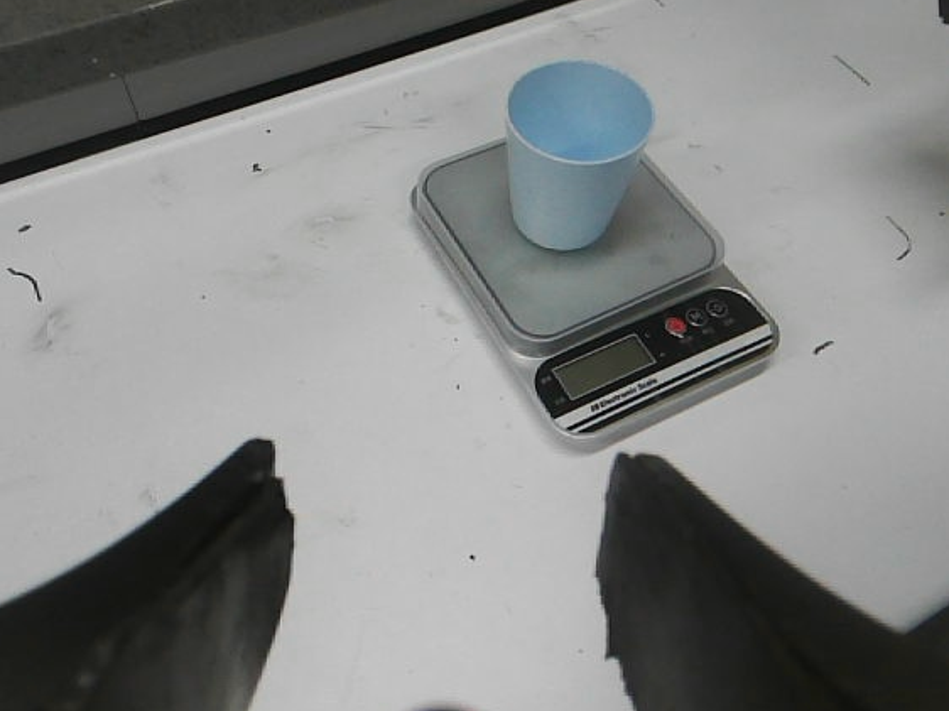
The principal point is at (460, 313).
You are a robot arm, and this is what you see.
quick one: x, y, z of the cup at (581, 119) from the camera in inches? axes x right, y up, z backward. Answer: [2.6, 4.2, -18.1]
